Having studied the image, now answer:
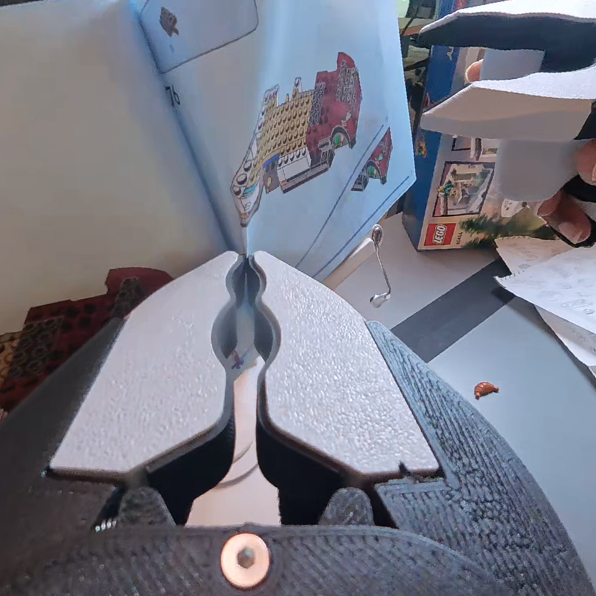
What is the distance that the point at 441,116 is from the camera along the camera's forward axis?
17.2 cm

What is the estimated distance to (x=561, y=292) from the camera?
1.385ft

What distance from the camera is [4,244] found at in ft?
0.327

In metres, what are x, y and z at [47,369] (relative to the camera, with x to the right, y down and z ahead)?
(-0.075, 0.021, 0.112)

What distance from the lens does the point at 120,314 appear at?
0.124m

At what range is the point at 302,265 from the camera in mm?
179

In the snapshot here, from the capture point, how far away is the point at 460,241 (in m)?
0.506

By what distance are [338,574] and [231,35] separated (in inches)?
5.28

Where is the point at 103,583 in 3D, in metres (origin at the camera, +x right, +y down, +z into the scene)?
(-0.023, 0.034, 0.046)

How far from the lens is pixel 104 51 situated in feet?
0.355

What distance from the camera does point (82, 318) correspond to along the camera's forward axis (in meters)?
0.116

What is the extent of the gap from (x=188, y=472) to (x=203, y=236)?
0.090 metres

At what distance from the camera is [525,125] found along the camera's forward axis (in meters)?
0.165

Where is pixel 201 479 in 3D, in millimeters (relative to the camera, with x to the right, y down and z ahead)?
(-18, 32, 72)

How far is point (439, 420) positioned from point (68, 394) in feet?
0.224
